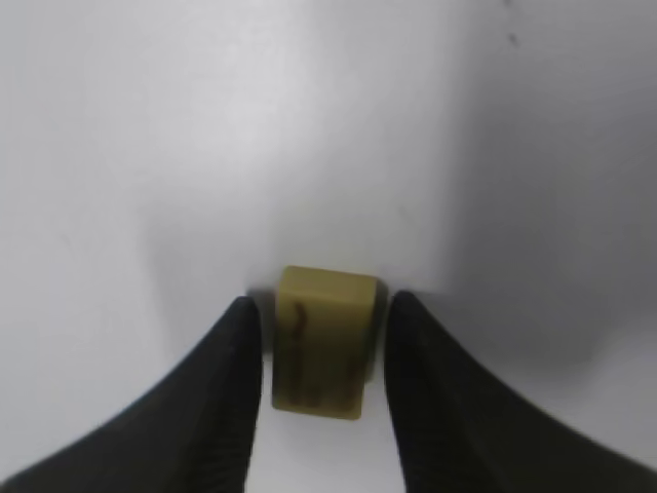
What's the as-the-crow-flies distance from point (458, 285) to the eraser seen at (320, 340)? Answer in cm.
3.2
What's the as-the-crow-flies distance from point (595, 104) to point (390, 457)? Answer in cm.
9.7
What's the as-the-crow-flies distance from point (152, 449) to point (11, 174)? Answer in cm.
7.7
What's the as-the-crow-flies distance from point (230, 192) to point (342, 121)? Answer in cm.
2.8
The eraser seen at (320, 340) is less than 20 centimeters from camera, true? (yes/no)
Yes.
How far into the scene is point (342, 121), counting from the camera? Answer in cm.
9.9
